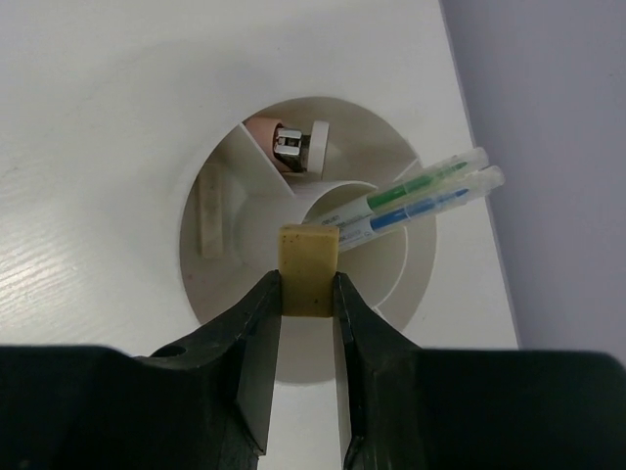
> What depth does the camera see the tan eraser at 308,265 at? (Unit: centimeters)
14
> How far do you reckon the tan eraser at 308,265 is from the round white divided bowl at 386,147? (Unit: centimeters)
11
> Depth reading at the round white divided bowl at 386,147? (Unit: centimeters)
22
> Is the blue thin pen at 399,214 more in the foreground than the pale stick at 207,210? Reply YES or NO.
YES
